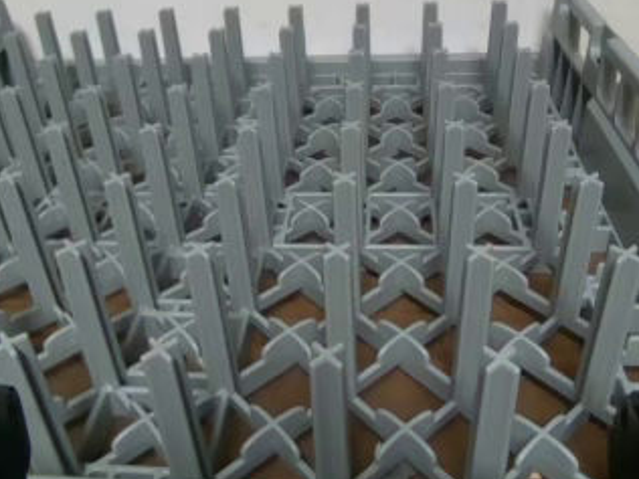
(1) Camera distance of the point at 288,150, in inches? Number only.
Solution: 18.2
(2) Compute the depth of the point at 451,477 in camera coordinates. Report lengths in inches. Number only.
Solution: 10.2
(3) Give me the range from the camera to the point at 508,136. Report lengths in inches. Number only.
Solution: 17.9
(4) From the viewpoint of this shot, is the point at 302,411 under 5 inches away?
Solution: no
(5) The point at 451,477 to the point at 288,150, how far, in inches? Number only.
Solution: 10.5
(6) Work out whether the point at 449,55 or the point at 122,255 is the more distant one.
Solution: point at 449,55
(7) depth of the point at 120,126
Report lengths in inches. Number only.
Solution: 20.7
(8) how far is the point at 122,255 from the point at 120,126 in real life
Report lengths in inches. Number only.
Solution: 9.0
